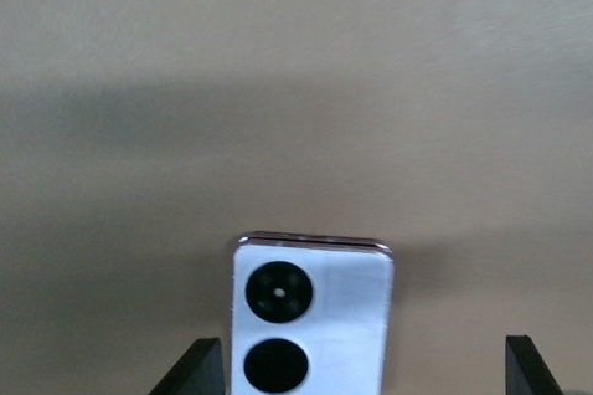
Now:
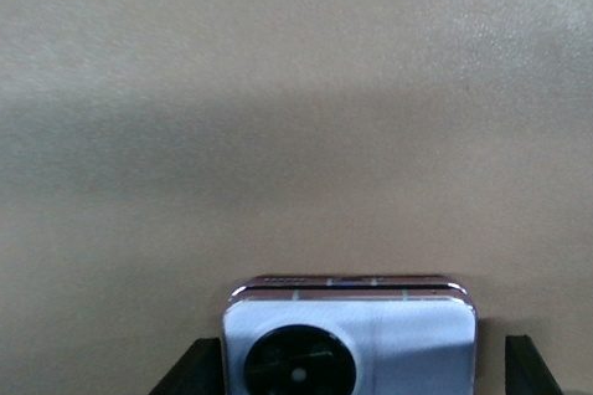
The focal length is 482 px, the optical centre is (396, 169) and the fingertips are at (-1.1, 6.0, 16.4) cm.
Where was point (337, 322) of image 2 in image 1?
[305, 262]
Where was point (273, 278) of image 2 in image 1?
[265, 233]
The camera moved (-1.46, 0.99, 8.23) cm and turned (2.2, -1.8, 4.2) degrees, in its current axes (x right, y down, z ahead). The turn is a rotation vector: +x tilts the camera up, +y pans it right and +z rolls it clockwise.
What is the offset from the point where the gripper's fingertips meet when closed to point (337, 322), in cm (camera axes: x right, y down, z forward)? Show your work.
Same point in image 1: (305, 262)
Lens distortion: small
With the camera's turn undone = (305, 262) rotated by (-2.2, 1.8, -4.2) degrees = (328, 287)
Shift in y = 287 - 322 = -35 px
Pixels from centre = 287 - 169 = 118 px
Depth = (focal length * move down - pixels from centre * move ahead) / shift = (482 * 0.99 - 118 * 8.23) / (-35) = (477.18 - 971.14) / (-35) = -493.96 / (-35) = 14.1 cm
Right of the camera = (x - centre x) * depth / focal length = (337 - 396) * 14.1 / 482 = -1.7 cm
Down from the camera = (y - centre y) * depth / focal length = (322 - 169) * 14.1 / 482 = 4.5 cm
From the fingertips = (right, down, depth) - fingertips = (-1.7, 4.5, 14.1) - (-1.1, 6.0, 16.4) = (-0.6, -1.5, -2.3) cm
Between the fingers? maybe
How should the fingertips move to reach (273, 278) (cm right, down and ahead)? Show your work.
Same point in image 1: (265, 233)
Lens distortion: small
With the camera's turn undone = (265, 233) rotated by (-2.2, 1.8, -4.2) degrees = (286, 260)
Shift in y = 260 - 278 = -18 px
Pixels from centre = 260 - 169 = 91 px
Depth = (focal length * move down - pixels from centre * move ahead) / shift = (482 * 0.99 - 91 * 8.23) / (-18) = (477.18 - 748.93) / (-18) = -271.75 / (-18) = 15.1 cm
Right of the camera = (x - centre x) * depth / focal length = (273 - 396) * 15.1 / 482 = -3.9 cm
Down from the camera = (y - centre y) * depth / focal length = (278 - 169) * 15.1 / 482 = 3.4 cm
From the fingertips = (right, down, depth) - fingertips = (-3.9, 3.4, 15.1) - (-1.1, 6.0, 16.4) = (-2.8, -2.6, -1.3) cm
Between the fingers? no
